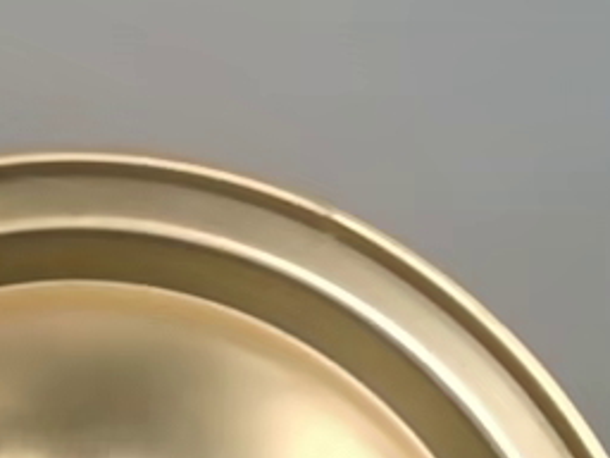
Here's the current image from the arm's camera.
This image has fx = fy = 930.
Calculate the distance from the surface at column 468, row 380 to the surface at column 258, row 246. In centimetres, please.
Best guess: 3.8 centimeters.

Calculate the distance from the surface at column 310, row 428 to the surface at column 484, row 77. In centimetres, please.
Best guess: 16.2 centimeters.

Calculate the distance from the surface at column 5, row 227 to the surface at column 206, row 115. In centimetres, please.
Best guess: 11.4 centimeters.

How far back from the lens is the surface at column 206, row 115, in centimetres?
Roughly 25.0 centimeters from the viewpoint.

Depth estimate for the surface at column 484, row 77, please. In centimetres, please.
28.3 centimeters.

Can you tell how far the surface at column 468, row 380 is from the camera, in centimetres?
14.6 centimeters, roughly.

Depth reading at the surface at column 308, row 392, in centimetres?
That's 15.0 centimeters.

